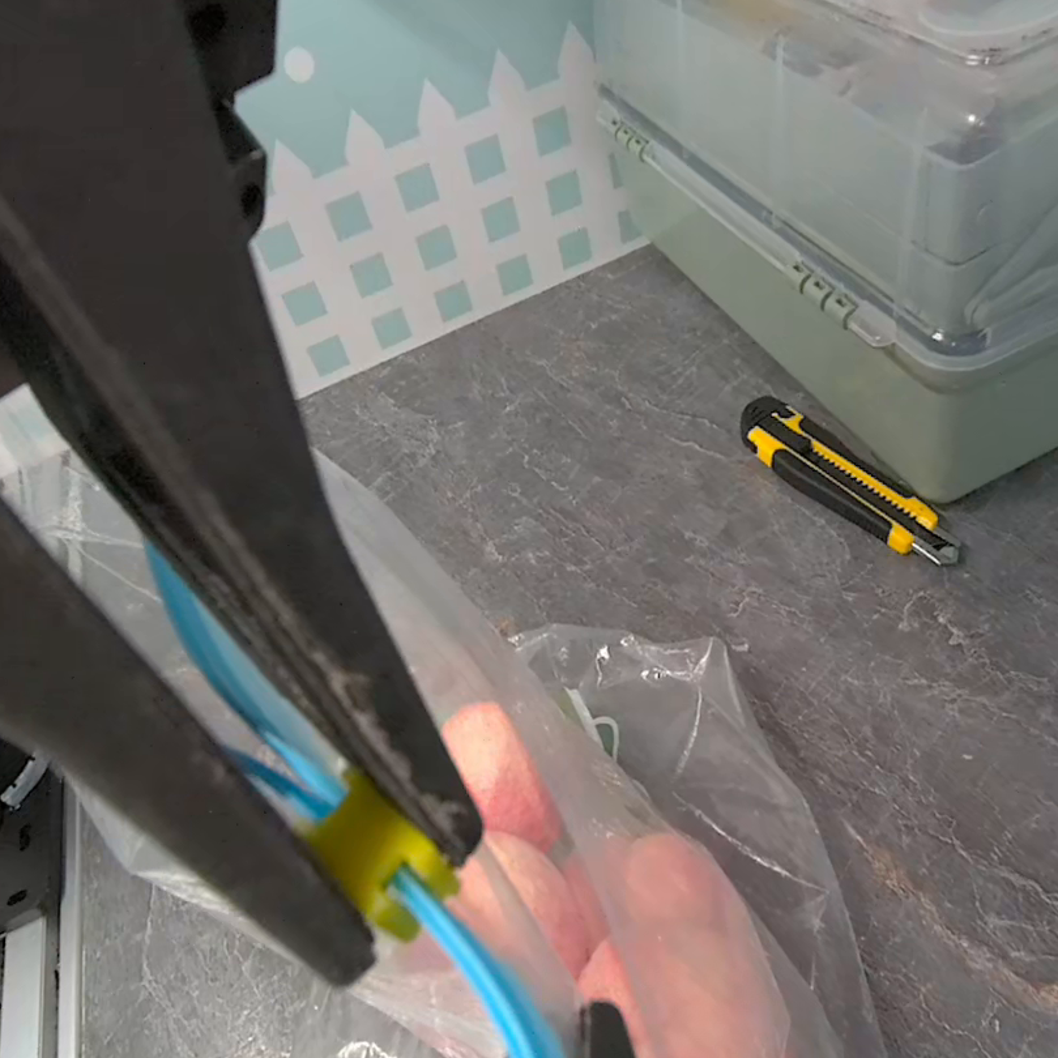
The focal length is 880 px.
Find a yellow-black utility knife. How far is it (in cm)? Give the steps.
Pixel: (797, 447)
Edges: (743, 412), (957, 560)
Apparent span = sqrt((957 - 743)^2 + (560 - 412)^2) = 260 px
True span ≈ 15.6 cm
Distance = focal length * true span / apparent span = 880 * 15.6 / 260 = 52.8 cm
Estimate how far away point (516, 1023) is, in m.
0.088
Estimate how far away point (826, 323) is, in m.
0.500
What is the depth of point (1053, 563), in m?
0.470
